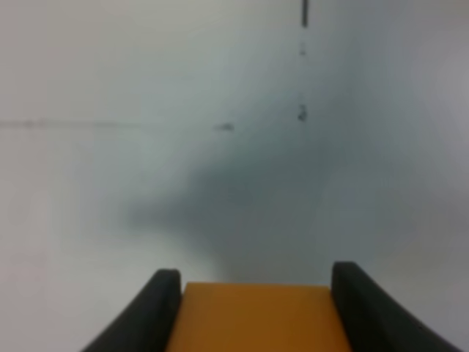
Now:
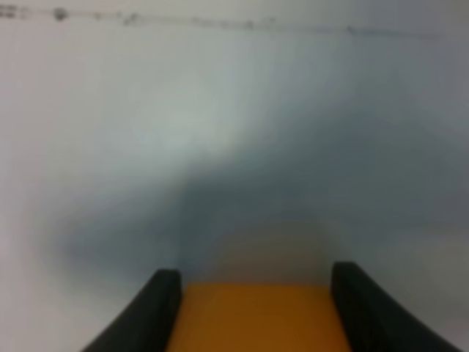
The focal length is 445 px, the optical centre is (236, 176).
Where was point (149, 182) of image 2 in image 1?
out of view
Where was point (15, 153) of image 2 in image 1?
out of view
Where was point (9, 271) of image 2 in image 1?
out of view
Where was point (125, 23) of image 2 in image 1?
out of view
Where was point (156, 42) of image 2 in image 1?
out of view
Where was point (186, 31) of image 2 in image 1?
out of view
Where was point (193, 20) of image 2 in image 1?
out of view
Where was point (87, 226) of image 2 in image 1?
out of view
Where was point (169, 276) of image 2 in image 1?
on the gripper
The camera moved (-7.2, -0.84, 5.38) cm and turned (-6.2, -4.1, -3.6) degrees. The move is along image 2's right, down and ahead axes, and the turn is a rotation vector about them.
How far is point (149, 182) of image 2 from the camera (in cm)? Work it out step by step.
Match in image 1: out of view, so can't triangulate
Depth ≈ 12.3 cm
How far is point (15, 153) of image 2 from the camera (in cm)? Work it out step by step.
Match in image 1: out of view, so can't triangulate
Depth ≈ 12.5 cm
